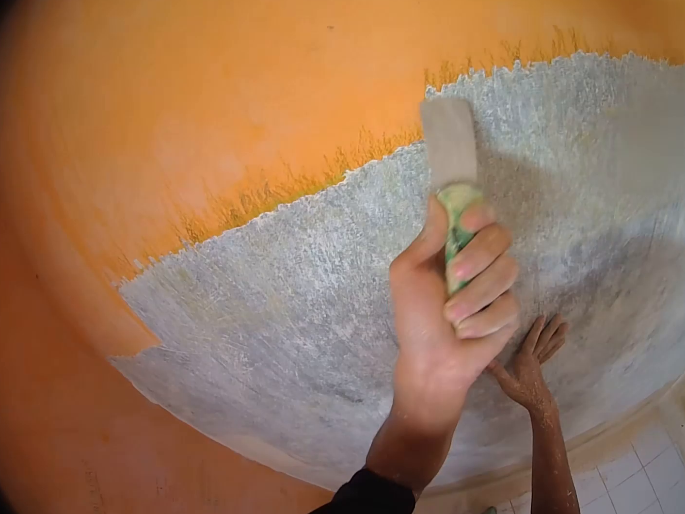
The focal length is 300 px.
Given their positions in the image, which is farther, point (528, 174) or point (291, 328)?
point (291, 328)

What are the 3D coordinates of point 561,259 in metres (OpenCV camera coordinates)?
(0.267, 0.004, 0.295)

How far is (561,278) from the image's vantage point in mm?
312

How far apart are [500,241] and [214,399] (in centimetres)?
56.5

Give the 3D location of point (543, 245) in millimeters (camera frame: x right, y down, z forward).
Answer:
(228, -14, 285)

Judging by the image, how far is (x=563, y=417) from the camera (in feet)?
2.091

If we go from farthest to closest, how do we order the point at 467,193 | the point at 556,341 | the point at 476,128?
the point at 556,341
the point at 476,128
the point at 467,193

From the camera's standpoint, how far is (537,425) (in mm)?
332

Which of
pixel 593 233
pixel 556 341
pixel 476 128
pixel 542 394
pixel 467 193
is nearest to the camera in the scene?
pixel 467 193

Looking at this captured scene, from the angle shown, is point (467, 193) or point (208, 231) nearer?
point (467, 193)

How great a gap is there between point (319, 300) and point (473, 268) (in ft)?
0.660

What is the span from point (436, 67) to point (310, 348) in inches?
13.91

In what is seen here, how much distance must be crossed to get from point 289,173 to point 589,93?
298 mm

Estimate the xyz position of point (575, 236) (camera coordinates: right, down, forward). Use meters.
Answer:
(0.275, -0.025, 0.275)

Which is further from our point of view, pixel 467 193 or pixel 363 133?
pixel 363 133

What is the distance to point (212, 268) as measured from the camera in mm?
311

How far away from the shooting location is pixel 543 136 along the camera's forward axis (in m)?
0.215

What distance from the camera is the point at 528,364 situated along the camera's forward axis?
14.54 inches

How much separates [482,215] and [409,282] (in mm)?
66

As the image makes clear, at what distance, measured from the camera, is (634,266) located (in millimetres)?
299

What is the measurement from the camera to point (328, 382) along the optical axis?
0.441 meters

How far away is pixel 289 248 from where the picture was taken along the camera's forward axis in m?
0.294

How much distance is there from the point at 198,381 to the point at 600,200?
66.3cm
